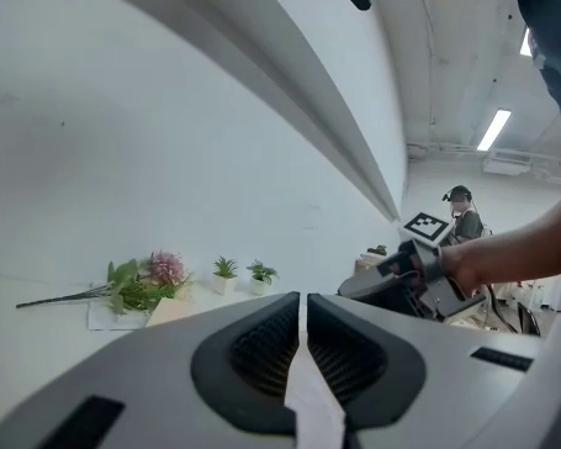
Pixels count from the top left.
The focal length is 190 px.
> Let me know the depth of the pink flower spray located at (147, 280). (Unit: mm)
~320mm
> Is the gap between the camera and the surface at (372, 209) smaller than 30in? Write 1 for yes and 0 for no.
0
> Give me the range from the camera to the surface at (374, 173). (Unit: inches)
~53.4in
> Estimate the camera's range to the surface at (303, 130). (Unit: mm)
~702mm
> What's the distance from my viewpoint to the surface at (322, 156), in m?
~0.856m
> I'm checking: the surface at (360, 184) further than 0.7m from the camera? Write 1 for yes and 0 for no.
1
